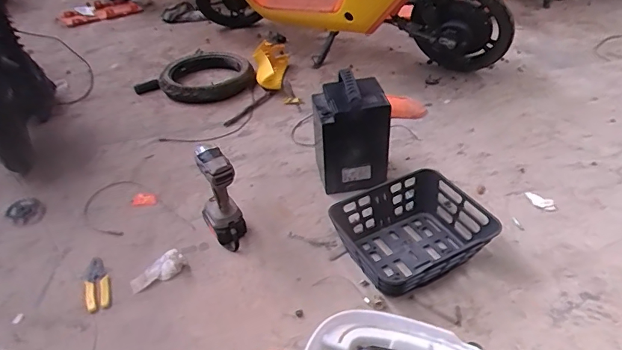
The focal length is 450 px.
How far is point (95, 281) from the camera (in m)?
0.981
